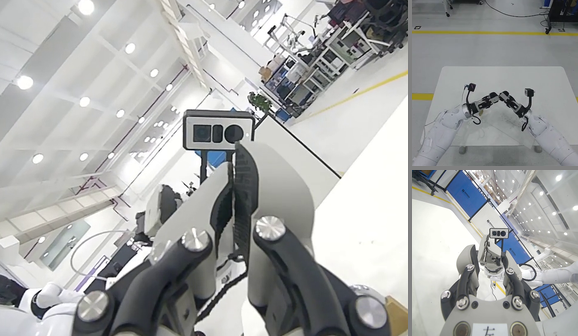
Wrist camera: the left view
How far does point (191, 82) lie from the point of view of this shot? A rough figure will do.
Approx. 631 cm.
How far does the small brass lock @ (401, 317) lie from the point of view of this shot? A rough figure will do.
Approx. 24 cm.
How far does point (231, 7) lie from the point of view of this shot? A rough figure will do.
Approx. 600 cm.
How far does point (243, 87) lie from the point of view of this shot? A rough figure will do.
Approx. 606 cm.
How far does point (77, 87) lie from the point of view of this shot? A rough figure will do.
Approx. 433 cm.
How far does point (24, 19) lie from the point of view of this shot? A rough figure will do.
Approx. 287 cm.
